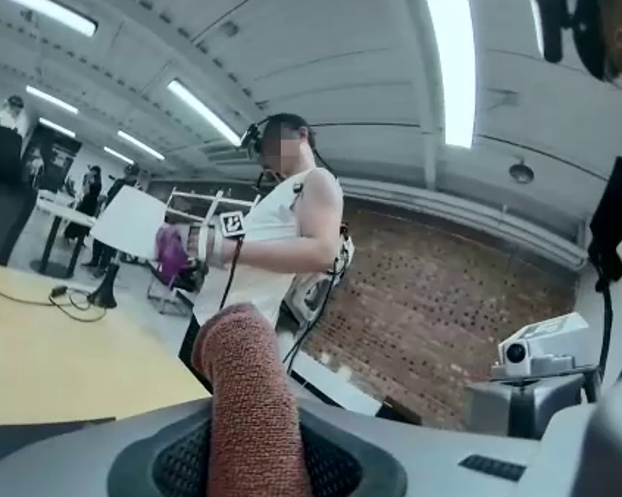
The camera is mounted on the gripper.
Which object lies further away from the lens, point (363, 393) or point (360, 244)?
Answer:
point (360, 244)
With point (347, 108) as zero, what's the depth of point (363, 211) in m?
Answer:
0.96 m
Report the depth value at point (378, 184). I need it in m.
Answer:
2.80 m
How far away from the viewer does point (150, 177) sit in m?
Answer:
4.29 m
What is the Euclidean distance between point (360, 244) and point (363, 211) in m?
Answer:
0.51 m
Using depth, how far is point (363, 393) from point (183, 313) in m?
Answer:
2.60 m
